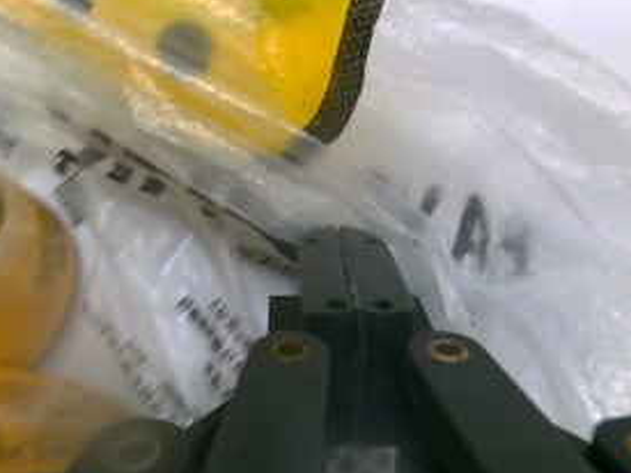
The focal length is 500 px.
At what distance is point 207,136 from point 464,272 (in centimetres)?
6.7

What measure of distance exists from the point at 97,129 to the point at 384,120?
72mm

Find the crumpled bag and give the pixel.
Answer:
(588, 228)

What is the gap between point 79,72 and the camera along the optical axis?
0.13 meters

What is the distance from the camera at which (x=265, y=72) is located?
129 millimetres

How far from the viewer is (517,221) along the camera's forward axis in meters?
0.10

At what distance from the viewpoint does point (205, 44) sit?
0.435ft

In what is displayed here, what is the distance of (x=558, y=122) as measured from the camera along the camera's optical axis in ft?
0.35

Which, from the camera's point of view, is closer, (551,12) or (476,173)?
(476,173)

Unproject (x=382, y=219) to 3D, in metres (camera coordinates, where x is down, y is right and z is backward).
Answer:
(-0.004, 0.015, -0.113)

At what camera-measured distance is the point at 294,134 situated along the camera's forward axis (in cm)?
12.1

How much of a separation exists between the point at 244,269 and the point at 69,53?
0.257 feet

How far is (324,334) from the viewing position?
8.1 centimetres

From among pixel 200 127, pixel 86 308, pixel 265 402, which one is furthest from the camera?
pixel 200 127

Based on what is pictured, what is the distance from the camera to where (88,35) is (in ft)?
0.43

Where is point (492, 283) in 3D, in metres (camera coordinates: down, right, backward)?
(0.009, 0.035, -0.100)

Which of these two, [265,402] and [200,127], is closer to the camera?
[265,402]

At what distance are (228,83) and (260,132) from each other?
18 millimetres
